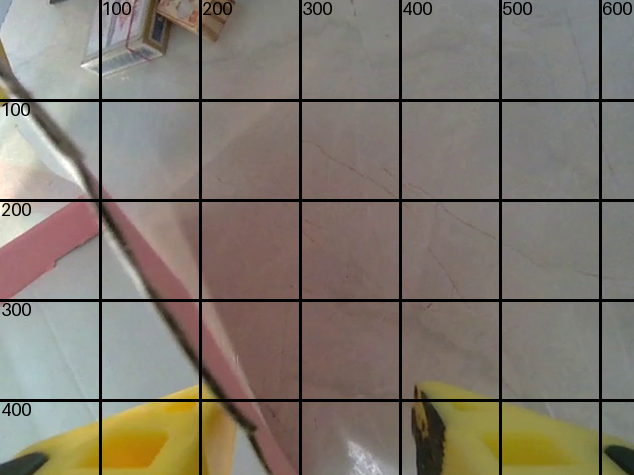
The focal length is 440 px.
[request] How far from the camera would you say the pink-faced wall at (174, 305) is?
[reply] 251mm
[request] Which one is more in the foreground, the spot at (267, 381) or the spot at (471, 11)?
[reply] the spot at (471, 11)
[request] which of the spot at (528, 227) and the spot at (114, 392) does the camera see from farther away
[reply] the spot at (114, 392)
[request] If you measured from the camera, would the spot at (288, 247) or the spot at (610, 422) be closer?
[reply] the spot at (610, 422)
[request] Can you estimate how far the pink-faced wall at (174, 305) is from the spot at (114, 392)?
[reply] 77mm
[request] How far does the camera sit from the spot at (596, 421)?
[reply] 129mm
